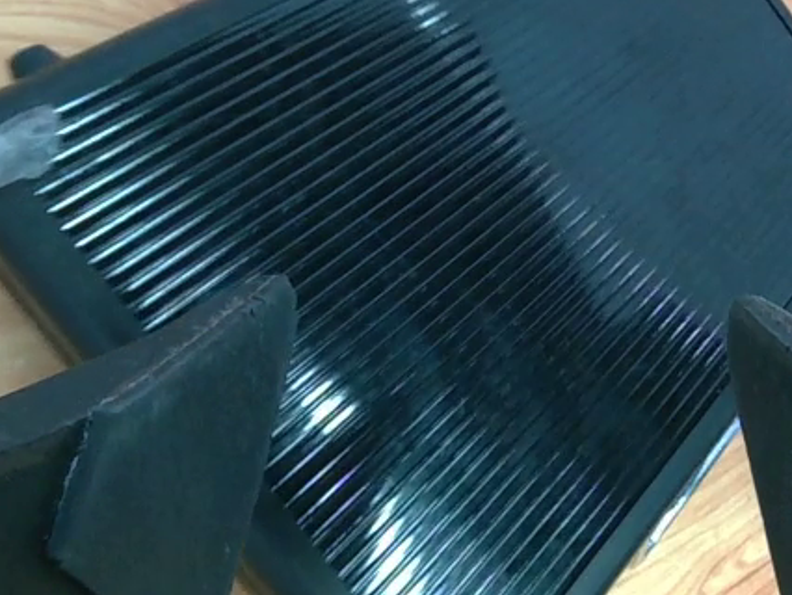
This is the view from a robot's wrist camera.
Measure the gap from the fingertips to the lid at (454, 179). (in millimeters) 96 mm.
